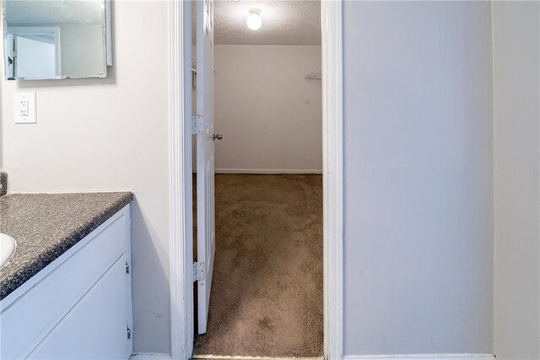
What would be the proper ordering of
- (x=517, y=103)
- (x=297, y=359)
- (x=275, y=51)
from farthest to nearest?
(x=275, y=51) → (x=297, y=359) → (x=517, y=103)

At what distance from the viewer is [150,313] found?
1.32m

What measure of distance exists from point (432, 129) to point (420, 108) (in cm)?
10

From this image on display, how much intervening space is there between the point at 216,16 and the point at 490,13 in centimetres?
329

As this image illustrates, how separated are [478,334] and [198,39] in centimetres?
174

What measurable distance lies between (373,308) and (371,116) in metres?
0.79

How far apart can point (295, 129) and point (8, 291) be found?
4858 mm

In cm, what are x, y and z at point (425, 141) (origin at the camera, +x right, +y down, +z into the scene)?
(63, -16, 130)

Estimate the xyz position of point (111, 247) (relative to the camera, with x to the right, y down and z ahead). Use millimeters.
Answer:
(-542, 230, 1098)

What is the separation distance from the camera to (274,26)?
426 cm

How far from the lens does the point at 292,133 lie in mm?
5242

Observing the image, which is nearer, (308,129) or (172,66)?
(172,66)

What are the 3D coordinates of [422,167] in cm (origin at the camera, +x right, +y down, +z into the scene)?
(62, -5, 131)

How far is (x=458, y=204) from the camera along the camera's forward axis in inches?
51.7

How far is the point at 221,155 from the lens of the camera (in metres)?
5.22

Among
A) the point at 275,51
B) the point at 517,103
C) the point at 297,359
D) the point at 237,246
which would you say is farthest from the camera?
the point at 275,51

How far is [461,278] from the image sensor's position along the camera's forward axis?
1326mm

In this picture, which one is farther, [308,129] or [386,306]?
[308,129]

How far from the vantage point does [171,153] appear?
1265 millimetres

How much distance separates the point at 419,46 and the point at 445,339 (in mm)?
1213

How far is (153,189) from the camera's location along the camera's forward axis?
1.29 meters

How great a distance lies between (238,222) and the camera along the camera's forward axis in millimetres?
2953

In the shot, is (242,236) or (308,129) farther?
(308,129)
